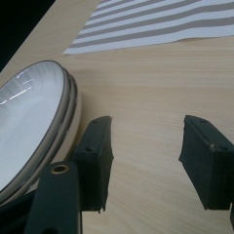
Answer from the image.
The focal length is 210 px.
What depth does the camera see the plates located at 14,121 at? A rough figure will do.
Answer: Looks like 29 cm.
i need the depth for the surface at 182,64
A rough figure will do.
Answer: The camera is 21 cm from the surface at 182,64.
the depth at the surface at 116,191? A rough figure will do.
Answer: Maybe 18 cm.
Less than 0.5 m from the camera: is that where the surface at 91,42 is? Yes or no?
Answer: yes
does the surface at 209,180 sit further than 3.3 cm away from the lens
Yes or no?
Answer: yes
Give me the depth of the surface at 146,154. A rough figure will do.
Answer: That's 18 cm.
